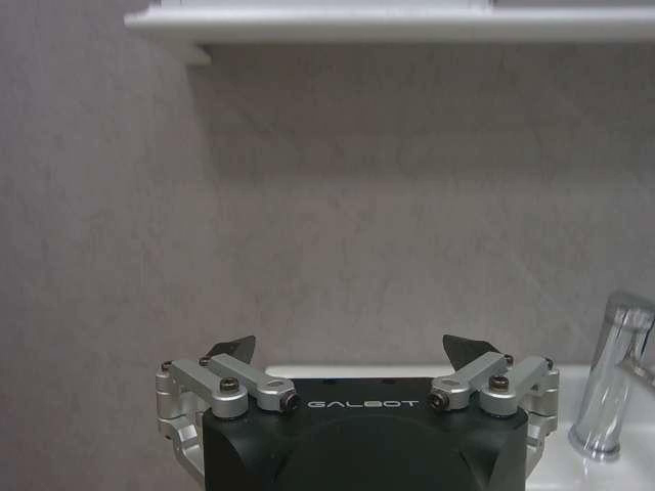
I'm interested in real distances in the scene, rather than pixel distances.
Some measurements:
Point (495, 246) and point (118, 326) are 37.3 cm apart.
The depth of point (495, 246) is 37.1 cm.
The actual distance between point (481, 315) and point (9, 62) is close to 47.7 cm.
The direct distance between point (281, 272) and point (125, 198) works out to 15.8 cm.
